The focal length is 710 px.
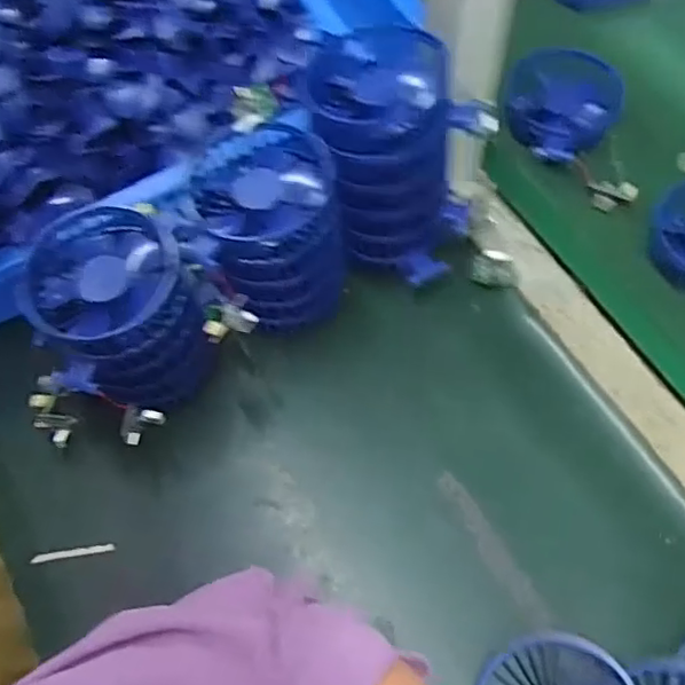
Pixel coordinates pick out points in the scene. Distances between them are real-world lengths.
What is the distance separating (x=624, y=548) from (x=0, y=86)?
533mm

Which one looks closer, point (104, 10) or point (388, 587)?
point (388, 587)

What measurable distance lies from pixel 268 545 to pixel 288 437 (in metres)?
0.075

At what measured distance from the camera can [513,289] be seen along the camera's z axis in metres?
0.513

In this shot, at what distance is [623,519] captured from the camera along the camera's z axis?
433mm

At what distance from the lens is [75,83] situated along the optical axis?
20.08 inches

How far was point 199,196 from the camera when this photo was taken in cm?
43.6

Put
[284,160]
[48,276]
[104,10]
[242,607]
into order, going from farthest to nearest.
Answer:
[104,10] > [284,160] > [48,276] > [242,607]

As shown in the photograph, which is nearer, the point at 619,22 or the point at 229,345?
the point at 229,345

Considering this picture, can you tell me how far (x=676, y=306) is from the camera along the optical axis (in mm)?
519

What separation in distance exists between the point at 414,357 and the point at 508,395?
69 mm

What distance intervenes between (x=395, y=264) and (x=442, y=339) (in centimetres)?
6.4

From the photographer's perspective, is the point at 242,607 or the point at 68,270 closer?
the point at 242,607

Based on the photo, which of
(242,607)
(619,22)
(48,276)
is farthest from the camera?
(619,22)

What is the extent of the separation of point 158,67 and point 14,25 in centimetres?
13.4

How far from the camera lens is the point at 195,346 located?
0.455 meters

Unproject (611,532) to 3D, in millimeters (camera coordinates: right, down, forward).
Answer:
(162, 115, 433)

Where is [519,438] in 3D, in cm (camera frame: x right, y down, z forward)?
(11.6, 6.4, 47.1)

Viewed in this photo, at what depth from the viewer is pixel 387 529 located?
46.7 centimetres

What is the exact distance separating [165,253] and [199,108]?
19.6cm

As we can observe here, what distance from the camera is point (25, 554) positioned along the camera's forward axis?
0.440 meters

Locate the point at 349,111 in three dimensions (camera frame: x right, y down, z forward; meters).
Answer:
(0.004, -0.137, 0.429)

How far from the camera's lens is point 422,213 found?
0.487m
